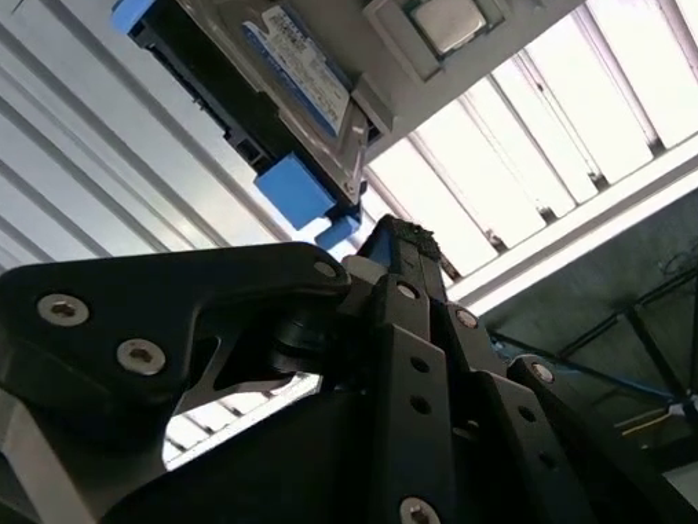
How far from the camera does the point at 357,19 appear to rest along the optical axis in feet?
1.04

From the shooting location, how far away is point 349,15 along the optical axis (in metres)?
0.32

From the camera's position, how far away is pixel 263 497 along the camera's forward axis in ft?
0.21

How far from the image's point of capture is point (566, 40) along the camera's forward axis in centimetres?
32.4

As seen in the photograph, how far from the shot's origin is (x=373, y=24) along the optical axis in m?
0.31

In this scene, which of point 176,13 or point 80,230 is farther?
point 80,230

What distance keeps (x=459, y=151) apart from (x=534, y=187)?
5.9 cm

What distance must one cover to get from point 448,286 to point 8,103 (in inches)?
12.96

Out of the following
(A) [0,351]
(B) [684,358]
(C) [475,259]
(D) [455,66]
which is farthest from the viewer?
(B) [684,358]

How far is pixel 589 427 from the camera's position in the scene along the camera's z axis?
10.0 cm

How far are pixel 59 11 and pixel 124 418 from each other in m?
0.35

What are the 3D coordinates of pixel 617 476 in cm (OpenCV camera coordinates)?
(4.7, 3.7, 9.1)

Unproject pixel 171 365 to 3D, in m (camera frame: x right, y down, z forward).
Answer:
(-0.024, 0.014, 0.074)

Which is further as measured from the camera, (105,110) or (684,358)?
(684,358)

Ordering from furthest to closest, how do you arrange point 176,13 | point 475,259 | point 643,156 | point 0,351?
point 475,259, point 643,156, point 176,13, point 0,351

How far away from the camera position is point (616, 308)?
1.38m

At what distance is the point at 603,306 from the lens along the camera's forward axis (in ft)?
4.52

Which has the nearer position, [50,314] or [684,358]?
[50,314]

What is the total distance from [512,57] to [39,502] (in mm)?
337

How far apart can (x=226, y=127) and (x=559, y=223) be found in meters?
0.26

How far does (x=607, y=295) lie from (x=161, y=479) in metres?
1.47

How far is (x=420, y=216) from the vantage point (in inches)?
15.31

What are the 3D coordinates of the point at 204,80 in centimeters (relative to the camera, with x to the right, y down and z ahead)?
(-5.1, -6.4, 19.8)
